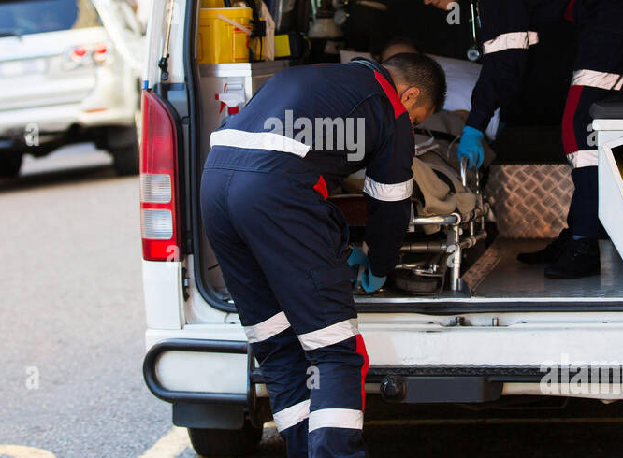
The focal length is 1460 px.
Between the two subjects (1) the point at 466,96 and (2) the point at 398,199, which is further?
(1) the point at 466,96

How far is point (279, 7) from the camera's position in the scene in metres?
6.30

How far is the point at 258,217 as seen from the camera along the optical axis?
4283 mm

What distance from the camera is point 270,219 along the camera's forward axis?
428 centimetres

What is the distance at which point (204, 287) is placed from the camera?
483cm

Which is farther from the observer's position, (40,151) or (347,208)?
(40,151)

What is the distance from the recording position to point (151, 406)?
6.32 meters

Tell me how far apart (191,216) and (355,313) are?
77cm

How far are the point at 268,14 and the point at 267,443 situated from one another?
5.55 feet

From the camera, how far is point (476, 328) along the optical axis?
4.55m

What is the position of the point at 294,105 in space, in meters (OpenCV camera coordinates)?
(-0.05, -0.37, 4.38)

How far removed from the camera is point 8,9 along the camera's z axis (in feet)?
45.8

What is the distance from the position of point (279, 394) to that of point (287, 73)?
3.29 feet

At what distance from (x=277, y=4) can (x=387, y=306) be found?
205 cm

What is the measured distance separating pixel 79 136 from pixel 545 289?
10092 mm

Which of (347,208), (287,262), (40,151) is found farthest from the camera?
(40,151)

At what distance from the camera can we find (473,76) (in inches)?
261

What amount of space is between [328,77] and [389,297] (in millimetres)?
817

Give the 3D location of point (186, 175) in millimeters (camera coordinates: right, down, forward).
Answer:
(-415, -179, 4845)

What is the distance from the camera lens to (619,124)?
481cm

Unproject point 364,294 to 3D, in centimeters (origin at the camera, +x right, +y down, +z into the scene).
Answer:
(18, 22, 491)

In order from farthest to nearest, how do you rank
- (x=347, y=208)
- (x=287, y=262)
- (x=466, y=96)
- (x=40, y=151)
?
(x=40, y=151) > (x=466, y=96) > (x=347, y=208) > (x=287, y=262)

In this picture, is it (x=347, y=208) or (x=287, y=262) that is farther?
(x=347, y=208)
